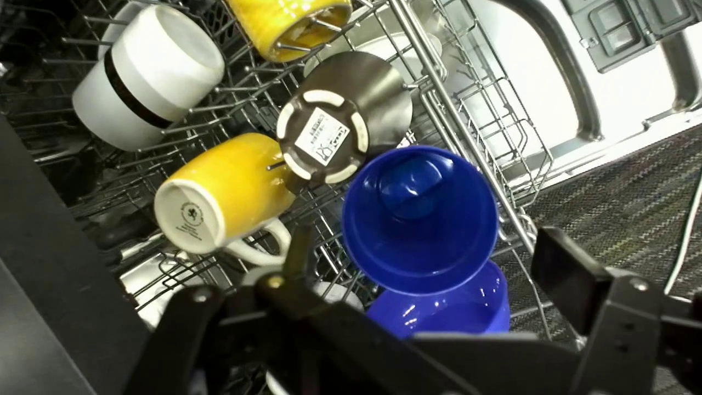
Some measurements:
Measuring sideways from the yellow mug, which edge of the frame, left or right, could a ruler reach only in the longest distance?
right
Suppose the image is mirrored across its vertical midline. Is the yellow mug then right or left of centre?
right
Pushing the white cup at (148, 77) over toward the blue cup at (422, 236): left or right, camera view?
right
If the white cup at (148, 77) and the blue cup at (422, 236) were packed into a tray keeping their left-to-right order from the photo, which end would the white cup at (148, 77) go in, right or left?
left
